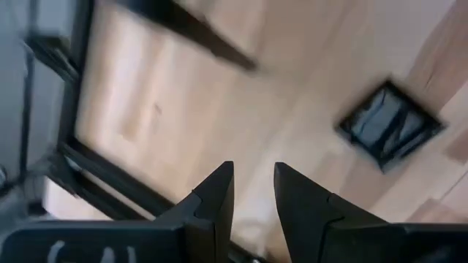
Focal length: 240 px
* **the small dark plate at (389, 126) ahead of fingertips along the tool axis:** 10.4 cm
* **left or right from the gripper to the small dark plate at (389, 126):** right
